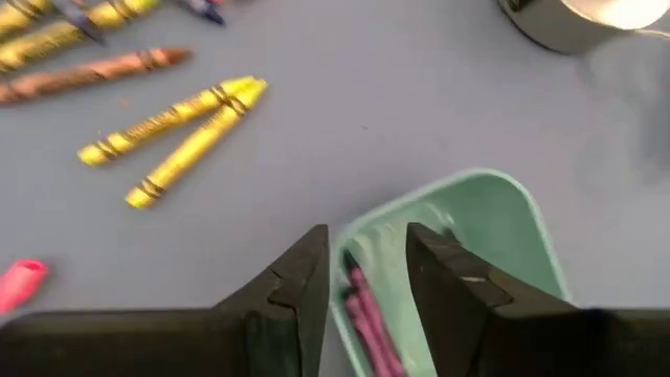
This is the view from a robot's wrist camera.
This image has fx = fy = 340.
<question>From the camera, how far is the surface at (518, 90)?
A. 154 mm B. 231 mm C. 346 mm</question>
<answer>B</answer>
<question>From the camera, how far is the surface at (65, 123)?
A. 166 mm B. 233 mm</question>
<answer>A</answer>
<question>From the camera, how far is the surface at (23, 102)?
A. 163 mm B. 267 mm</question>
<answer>A</answer>
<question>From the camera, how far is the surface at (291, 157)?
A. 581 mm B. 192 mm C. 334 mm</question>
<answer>B</answer>
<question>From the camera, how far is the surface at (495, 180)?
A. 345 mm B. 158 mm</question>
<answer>B</answer>
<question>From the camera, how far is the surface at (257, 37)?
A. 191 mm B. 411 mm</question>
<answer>A</answer>
